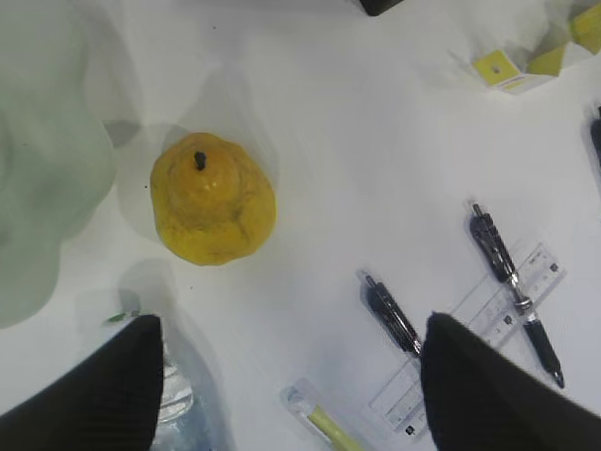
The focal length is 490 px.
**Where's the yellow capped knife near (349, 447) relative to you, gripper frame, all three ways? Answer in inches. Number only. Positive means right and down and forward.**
(1.5, 6.9, 5.6)

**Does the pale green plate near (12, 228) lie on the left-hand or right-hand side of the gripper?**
left

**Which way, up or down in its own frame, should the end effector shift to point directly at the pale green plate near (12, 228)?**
down

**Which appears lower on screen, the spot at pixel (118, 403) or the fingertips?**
The spot at pixel (118, 403).

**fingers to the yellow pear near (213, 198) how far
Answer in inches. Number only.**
4.7

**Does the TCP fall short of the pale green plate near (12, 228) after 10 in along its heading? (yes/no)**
No.

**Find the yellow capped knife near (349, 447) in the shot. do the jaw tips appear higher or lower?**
Higher.

